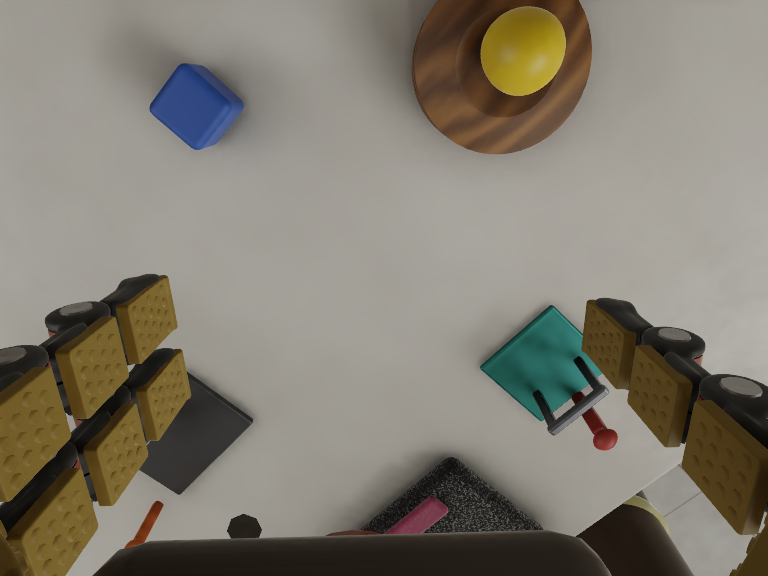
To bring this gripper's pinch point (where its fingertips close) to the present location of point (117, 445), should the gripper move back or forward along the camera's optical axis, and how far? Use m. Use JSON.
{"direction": "back", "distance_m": 0.040}

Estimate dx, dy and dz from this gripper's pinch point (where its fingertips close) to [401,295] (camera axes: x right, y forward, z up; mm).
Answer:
(17, 289, 7)

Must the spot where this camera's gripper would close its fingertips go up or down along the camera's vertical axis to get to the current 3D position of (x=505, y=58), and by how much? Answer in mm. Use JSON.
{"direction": "up", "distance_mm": 147}

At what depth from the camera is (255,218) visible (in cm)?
43.1

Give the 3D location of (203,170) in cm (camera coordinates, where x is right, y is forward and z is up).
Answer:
(-14.8, 41.6, 9.6)

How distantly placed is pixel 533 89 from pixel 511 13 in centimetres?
4.5

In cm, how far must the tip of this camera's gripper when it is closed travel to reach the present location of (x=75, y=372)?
8.7

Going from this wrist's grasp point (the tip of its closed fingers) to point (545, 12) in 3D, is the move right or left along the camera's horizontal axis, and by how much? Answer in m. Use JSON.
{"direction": "right", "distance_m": 0.094}

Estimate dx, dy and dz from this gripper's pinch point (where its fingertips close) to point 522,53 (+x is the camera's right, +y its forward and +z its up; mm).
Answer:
(80, 122, 148)

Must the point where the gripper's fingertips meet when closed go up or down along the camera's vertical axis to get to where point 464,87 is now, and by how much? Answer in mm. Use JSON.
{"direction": "up", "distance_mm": 149}

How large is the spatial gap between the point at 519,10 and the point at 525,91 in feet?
0.146

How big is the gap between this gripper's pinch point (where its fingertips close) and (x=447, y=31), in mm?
249

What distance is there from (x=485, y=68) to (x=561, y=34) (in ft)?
0.150

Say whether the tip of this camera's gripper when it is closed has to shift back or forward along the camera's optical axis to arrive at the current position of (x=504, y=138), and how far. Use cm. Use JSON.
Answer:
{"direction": "forward", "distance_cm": 19.2}

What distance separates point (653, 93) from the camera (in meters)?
0.396

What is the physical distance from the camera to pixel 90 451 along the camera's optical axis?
0.122 meters

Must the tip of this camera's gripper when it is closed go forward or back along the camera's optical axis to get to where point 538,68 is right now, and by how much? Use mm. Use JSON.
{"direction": "forward", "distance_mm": 127}

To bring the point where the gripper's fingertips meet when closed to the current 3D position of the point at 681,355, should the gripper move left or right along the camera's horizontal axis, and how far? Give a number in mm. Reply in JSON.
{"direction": "right", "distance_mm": 76}

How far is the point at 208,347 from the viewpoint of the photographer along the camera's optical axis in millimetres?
476

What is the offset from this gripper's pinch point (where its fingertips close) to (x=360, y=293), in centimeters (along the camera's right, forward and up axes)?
(-2.0, 28.8, 0.9)
